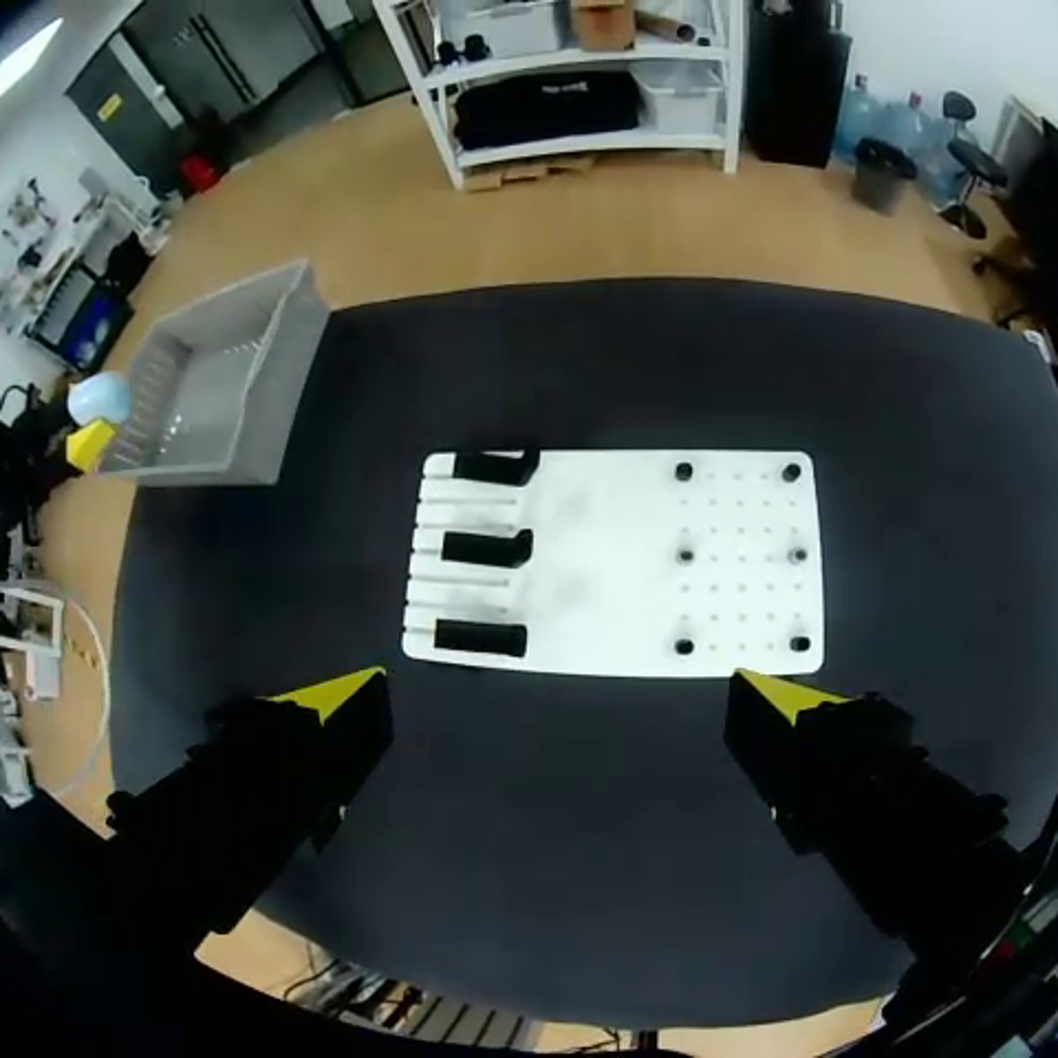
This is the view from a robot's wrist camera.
I need the width of the board. A rough figure will do.
roughly 16 cm
distance from camera to the board? A rough figure will do.
It's 32 cm away.
How far back from the lens is the box? A rough figure will do.
About 46 cm.
